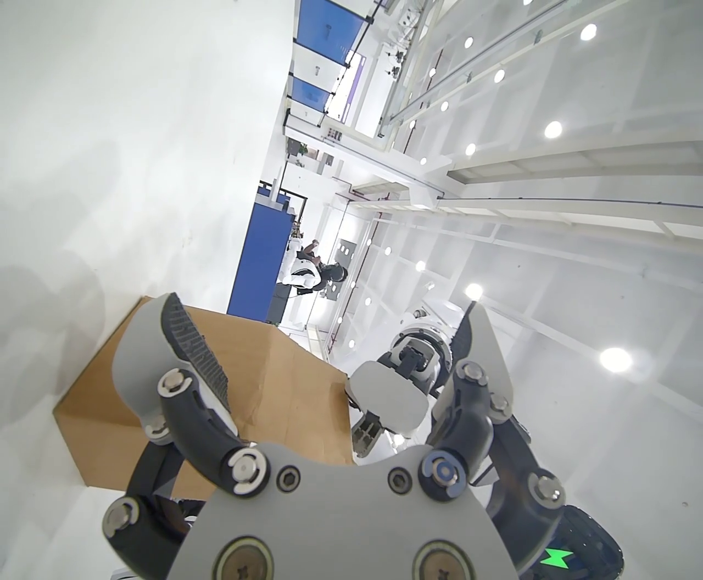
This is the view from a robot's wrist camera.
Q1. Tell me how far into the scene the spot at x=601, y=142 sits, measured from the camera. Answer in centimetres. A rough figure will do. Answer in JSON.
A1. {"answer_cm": 416}

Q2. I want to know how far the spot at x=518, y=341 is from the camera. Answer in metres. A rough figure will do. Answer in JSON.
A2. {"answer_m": 7.16}

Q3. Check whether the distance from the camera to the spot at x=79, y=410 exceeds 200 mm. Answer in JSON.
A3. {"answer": false}

